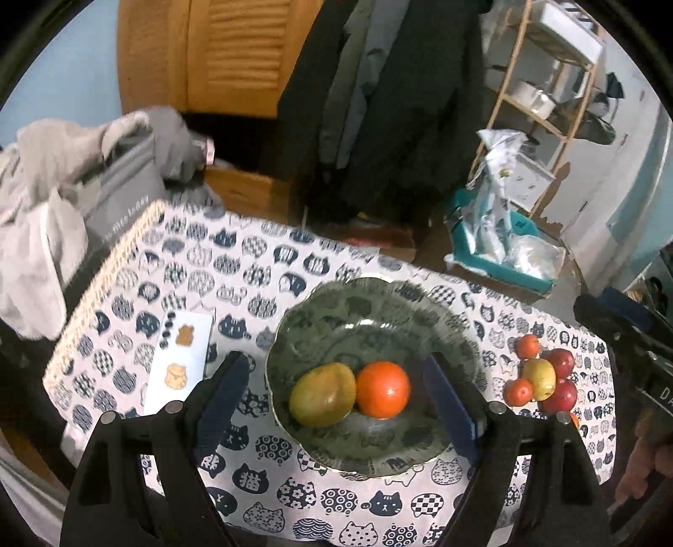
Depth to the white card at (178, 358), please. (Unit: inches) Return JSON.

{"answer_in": 10.8}

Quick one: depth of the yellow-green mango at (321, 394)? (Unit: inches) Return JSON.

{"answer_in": 9.3}

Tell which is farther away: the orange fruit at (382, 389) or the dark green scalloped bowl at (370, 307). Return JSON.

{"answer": "dark green scalloped bowl"}

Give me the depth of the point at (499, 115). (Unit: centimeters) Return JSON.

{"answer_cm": 70.2}

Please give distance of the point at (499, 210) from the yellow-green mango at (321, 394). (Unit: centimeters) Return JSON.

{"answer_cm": 57.5}

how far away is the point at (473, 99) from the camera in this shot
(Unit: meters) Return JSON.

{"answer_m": 0.406}

